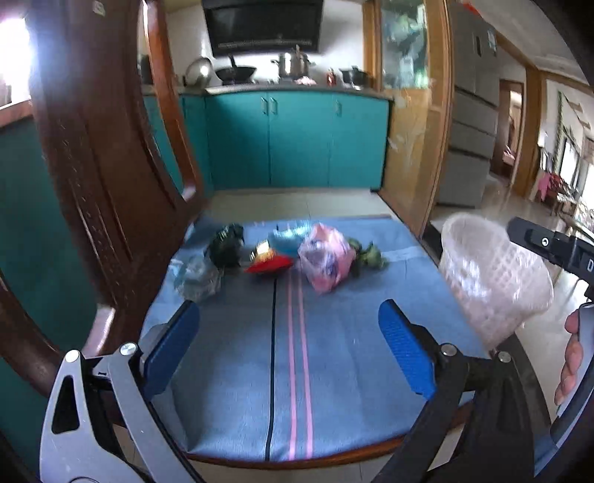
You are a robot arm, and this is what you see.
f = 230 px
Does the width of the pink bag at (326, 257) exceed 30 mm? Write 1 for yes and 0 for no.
1

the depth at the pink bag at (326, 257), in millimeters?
Around 289 mm.

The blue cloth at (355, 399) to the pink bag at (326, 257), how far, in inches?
That's roughly 6.9 in.

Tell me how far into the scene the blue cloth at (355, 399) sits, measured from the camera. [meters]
I'd estimate 0.170 m.

